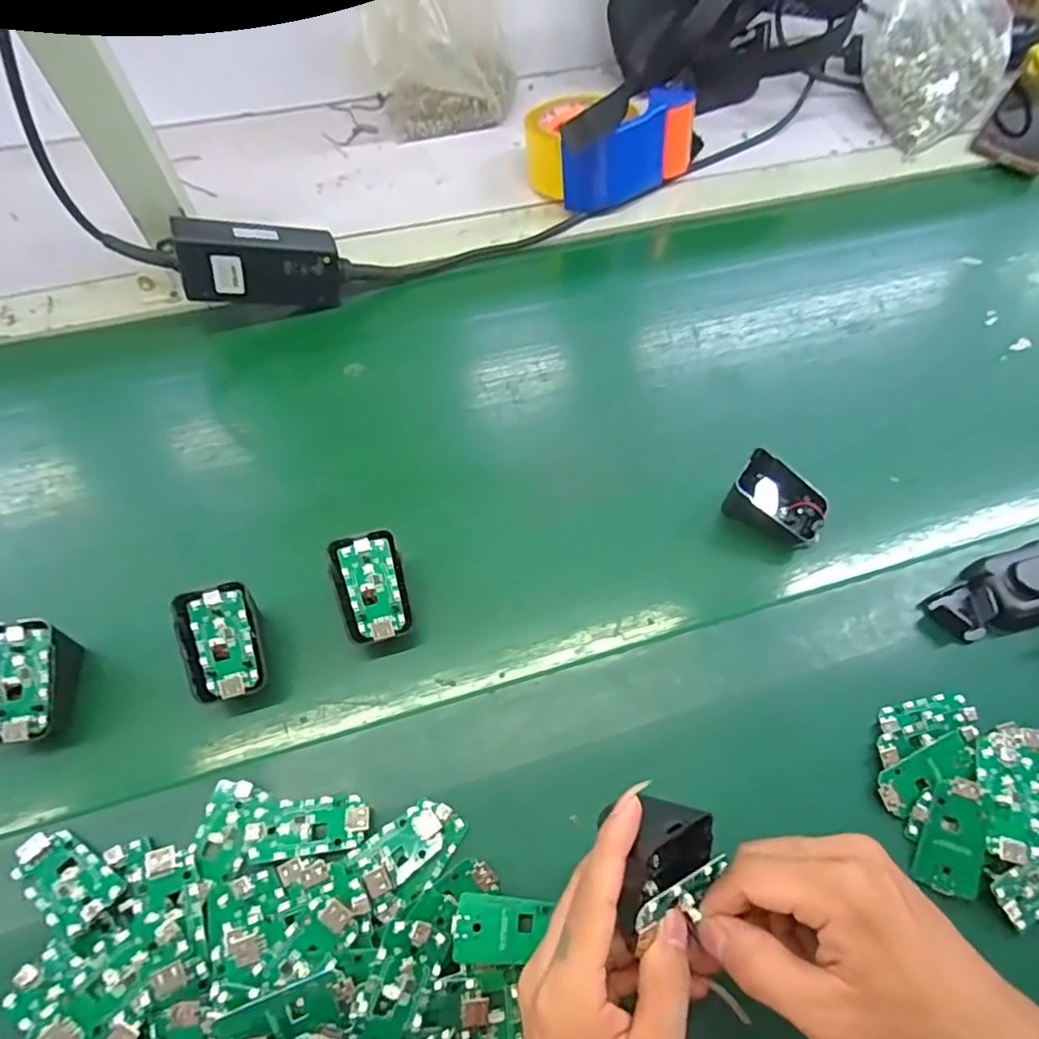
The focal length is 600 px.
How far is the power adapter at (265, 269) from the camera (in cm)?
47.6
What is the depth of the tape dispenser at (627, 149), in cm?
56.9
